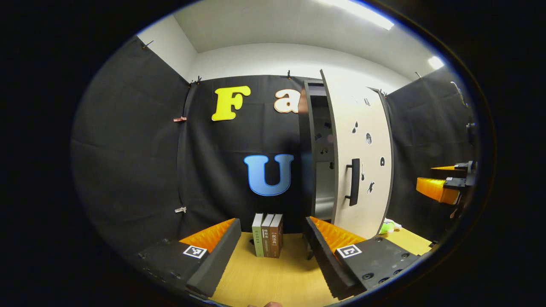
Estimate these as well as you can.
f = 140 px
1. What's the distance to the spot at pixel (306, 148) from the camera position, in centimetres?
59.0 centimetres.
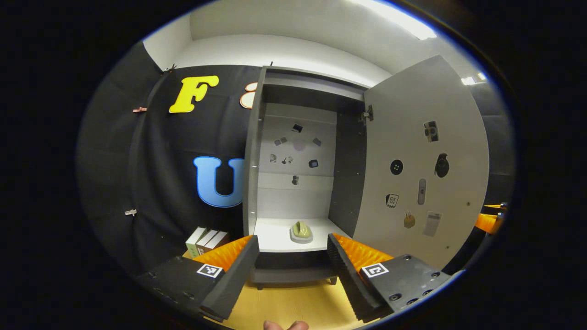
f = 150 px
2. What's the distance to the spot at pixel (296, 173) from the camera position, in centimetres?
69.4 centimetres.
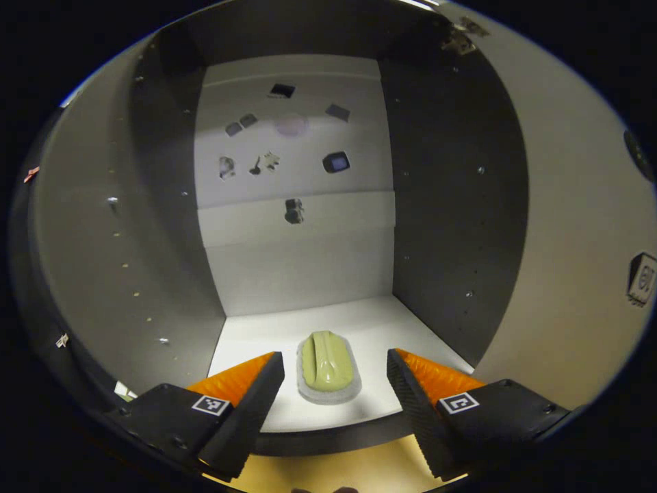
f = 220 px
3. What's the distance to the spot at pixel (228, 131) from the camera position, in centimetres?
31.2 centimetres.
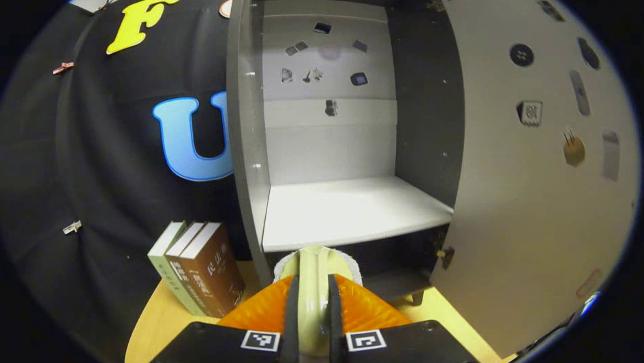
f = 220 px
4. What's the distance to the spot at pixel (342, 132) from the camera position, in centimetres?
55.6 centimetres.
